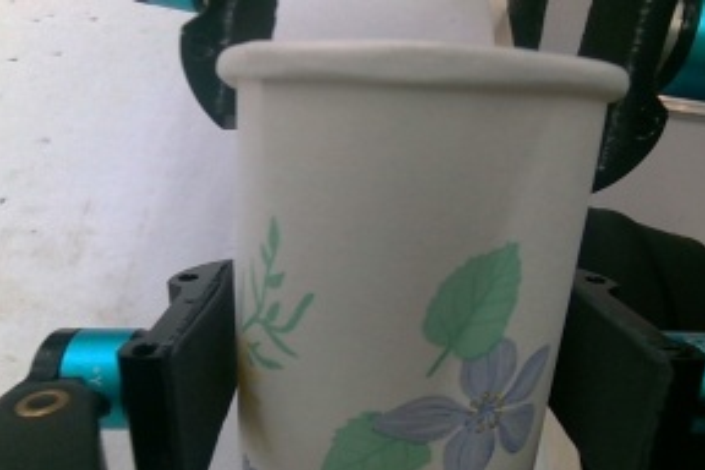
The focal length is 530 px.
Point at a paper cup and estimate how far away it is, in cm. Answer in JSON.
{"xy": [419, 143], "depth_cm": 5.9}
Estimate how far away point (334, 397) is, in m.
0.072
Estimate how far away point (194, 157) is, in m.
0.216
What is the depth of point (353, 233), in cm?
6.4
